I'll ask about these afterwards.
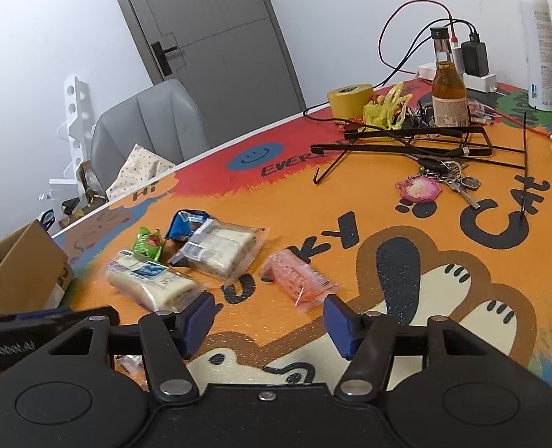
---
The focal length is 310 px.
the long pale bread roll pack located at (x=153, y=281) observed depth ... 25.2 cm.
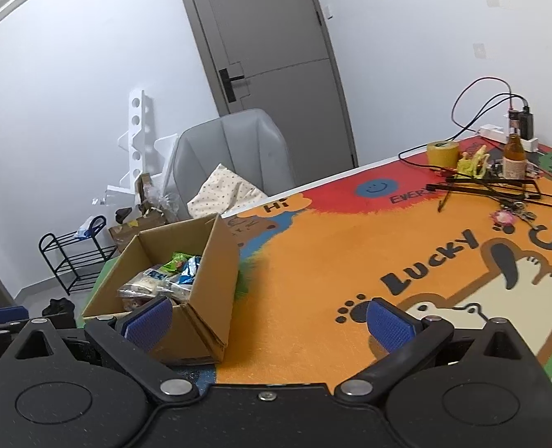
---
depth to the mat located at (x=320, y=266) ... 44.7 cm.
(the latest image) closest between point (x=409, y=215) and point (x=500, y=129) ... Point (x=409, y=215).
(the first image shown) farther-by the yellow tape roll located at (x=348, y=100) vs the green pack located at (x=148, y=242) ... 13.2 cm.
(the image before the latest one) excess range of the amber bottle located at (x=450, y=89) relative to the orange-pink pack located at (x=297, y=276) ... 10.1 cm.
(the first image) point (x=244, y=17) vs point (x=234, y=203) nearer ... Point (x=234, y=203).
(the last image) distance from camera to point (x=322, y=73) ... 195.8 cm.
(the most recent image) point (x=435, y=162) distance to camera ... 61.5 cm.
